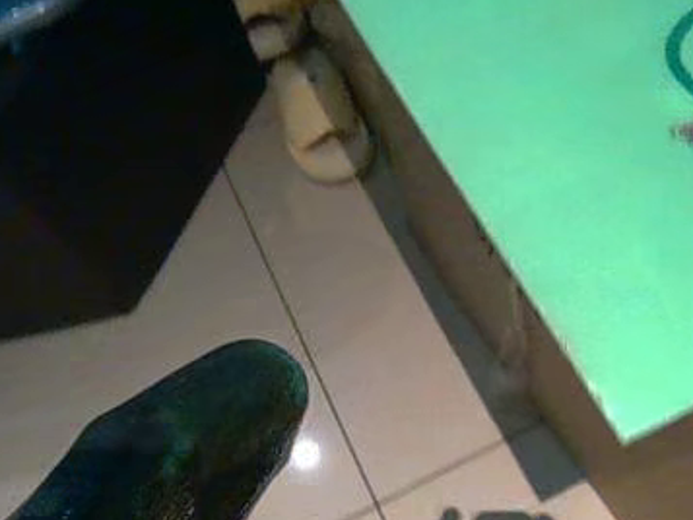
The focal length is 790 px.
Operator: Which is the far one, the point at (x=453, y=437) or the point at (x=119, y=317)?
Robot: the point at (x=119, y=317)
Operator: Are the camera and the point at (x=674, y=288) separated by more than 16in?
Robot: no
Operator: Seen from the camera, which is farther off, the point at (x=282, y=156) or the point at (x=387, y=480)?
Robot: the point at (x=282, y=156)
